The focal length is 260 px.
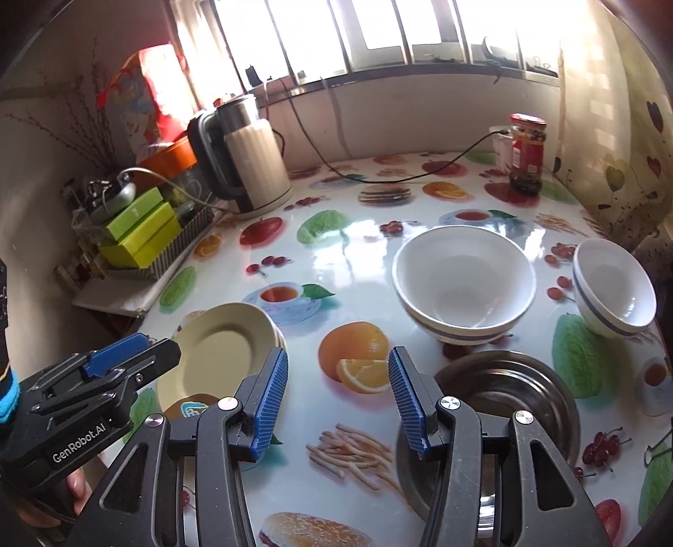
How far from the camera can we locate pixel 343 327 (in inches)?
9.91

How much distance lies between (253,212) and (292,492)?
46.5 cm

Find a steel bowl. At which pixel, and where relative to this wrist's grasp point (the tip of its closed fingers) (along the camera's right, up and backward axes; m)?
(517, 386), offset (0.128, -0.036, -0.011)

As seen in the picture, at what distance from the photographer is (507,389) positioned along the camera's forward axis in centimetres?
14.5

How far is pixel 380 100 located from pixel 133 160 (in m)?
0.671

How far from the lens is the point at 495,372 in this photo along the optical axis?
0.492 ft

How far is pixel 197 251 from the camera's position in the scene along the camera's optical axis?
45.6cm

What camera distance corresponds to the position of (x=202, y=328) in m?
0.262

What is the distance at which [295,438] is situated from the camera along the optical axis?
18.4 centimetres

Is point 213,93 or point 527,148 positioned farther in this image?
point 213,93

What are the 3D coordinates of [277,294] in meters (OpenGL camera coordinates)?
(-0.072, -0.010, -0.311)

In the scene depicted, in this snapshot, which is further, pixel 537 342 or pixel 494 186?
pixel 494 186

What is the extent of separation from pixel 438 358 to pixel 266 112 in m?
0.667

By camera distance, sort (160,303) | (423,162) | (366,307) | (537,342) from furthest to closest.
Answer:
(423,162), (160,303), (366,307), (537,342)

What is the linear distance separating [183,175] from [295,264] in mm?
445

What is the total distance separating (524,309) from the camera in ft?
0.437

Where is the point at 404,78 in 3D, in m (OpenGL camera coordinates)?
(0.152, 0.462, -0.426)

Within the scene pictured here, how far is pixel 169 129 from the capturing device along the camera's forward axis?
0.465 metres
